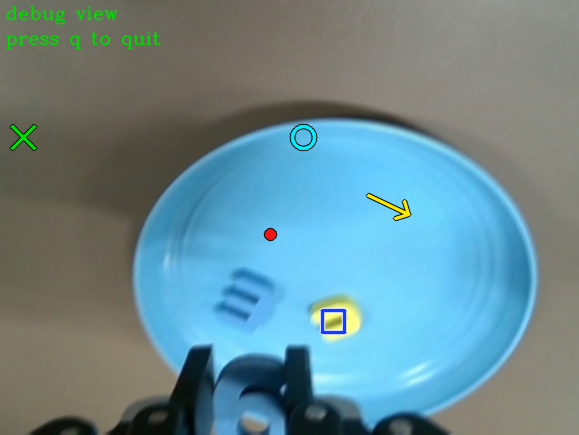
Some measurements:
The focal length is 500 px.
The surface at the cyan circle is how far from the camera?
8 inches.
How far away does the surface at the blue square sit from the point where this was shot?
11 inches.
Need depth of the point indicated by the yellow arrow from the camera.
9 inches.
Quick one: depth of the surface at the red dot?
10 inches.
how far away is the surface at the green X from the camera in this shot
9 inches.
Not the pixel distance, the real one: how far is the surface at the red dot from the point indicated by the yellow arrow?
3 inches.
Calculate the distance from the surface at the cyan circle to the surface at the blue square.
4 inches.
